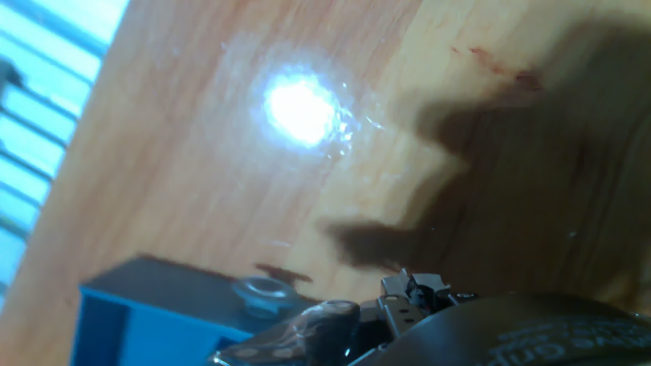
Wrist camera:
How far from the drawer at (132, 315) is pixel (432, 208) (centimeters)?
Answer:
22.0
Calculate the distance from pixel (461, 219) to pixel (281, 303). In centimeters, please.
Answer:
12.9
Is pixel (188, 306) farther from the camera than the drawer at (132, 315), or is it the other way around?
Answer:
drawer at (132, 315)
Can you tell how far pixel (271, 260) is from the camera (centimeters)?
Answer:
31.3
Estimate the distance from the camera to pixel (432, 208). In centimeters, please.
Answer:
30.4
Pixel (264, 63) to pixel (188, 306), how far (centimeters)?
Answer:
15.7
